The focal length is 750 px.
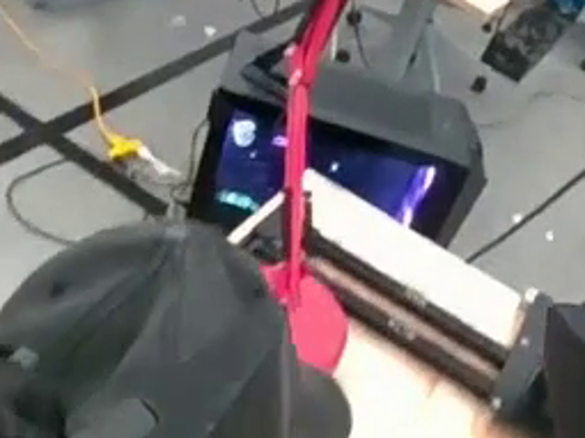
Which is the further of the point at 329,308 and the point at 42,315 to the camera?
the point at 329,308

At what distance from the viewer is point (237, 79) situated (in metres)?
1.452

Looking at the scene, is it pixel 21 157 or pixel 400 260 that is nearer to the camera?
pixel 400 260

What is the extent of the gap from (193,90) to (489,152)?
3.860ft

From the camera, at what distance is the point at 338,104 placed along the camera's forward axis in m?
1.493

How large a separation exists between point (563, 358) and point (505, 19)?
6.690 feet

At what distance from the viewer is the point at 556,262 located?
8.223ft

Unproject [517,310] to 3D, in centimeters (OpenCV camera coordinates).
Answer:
(28.1, 11.4, 90.4)

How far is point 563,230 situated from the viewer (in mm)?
2659

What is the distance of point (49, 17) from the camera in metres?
2.733

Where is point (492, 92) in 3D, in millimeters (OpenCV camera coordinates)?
(911, -574, 3306)

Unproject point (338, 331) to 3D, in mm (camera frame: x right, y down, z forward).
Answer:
(50, 118, 781)

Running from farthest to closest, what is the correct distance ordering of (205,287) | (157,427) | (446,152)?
(446,152)
(205,287)
(157,427)

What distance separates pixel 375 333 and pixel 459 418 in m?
0.130

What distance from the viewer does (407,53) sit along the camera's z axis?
2.390 m

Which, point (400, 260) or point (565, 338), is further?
point (400, 260)

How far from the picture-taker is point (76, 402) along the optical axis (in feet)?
1.460

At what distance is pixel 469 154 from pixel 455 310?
0.690 m

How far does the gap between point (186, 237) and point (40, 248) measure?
1545 mm

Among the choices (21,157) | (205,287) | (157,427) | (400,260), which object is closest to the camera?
(157,427)

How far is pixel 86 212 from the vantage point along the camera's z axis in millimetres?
2066

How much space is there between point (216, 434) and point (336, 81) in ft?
5.006

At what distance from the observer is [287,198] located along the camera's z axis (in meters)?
0.736
